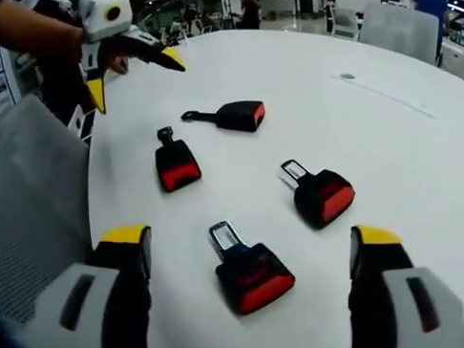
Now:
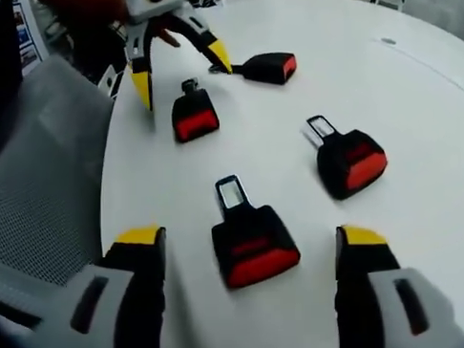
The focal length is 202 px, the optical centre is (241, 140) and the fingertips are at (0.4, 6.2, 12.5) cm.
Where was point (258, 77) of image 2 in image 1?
[230, 126]
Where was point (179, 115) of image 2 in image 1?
[164, 167]
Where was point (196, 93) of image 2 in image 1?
[174, 144]
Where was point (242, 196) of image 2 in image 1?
[236, 238]
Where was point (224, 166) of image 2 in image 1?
[212, 213]
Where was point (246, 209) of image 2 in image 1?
[241, 249]
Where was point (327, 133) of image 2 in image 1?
[300, 175]
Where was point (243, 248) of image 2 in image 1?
[247, 279]
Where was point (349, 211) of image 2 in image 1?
[326, 238]
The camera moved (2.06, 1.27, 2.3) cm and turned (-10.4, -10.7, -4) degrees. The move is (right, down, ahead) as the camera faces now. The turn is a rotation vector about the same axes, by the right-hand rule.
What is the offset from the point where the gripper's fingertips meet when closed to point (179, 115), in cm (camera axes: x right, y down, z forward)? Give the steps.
Match in image 1: (164, 167)
Lens distortion: too large to triangulate
Depth ≈ 21.1 cm
Right of the camera ≈ -6.7 cm
Down from the camera ≈ -2.8 cm
From the fingertips = (right, down, depth) − fingertips = (-6.7, -2.8, 21.1) − (0.4, 6.2, 12.5) = (-7.1, -9.0, 8.6) cm
Is that point where the fingertips would close? no
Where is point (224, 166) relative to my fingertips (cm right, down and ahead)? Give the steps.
Match in image 1: (212, 213)
Lens distortion: too large to triangulate
Depth ≈ 19.2 cm
Right of the camera = (x − centre x) × depth / focal length = (224 − 241) × 19.2 / 202 = -1.6 cm
Down from the camera = (y − centre y) × depth / focal length = (166 − 140) × 19.2 / 202 = 2.5 cm
From the fingertips = (right, down, depth) − fingertips = (-1.6, 2.5, 19.2) − (0.4, 6.2, 12.5) = (-2.0, -3.7, 6.7) cm
Is that point where the fingertips would close? no
